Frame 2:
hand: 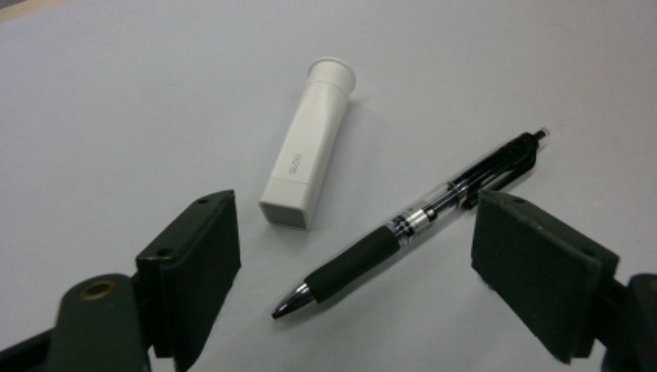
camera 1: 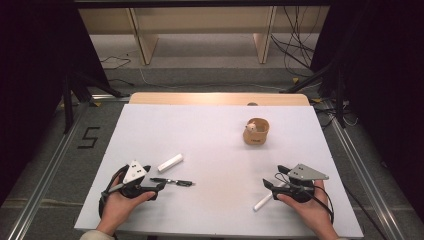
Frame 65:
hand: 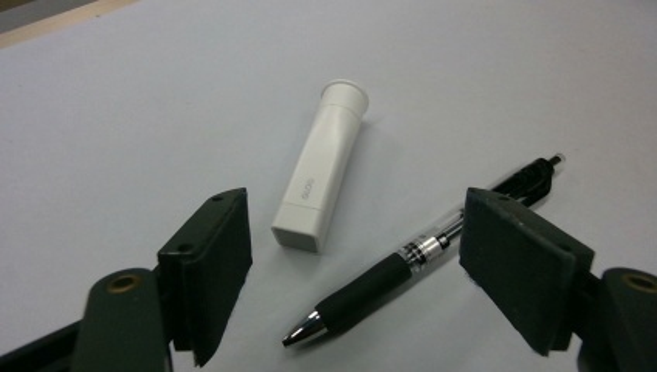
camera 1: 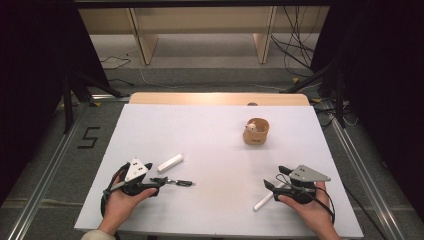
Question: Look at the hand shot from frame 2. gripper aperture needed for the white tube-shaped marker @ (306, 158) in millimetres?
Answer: A grasp on the white tube-shaped marker @ (306, 158) requires a jaw opening of about 22 mm.

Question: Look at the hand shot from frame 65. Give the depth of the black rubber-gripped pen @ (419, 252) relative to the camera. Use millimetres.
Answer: From the look of it, the black rubber-gripped pen @ (419, 252) is 134 mm from the camera.

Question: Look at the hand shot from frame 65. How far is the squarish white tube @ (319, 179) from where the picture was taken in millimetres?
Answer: The squarish white tube @ (319, 179) lies at roughly 145 mm from the camera.

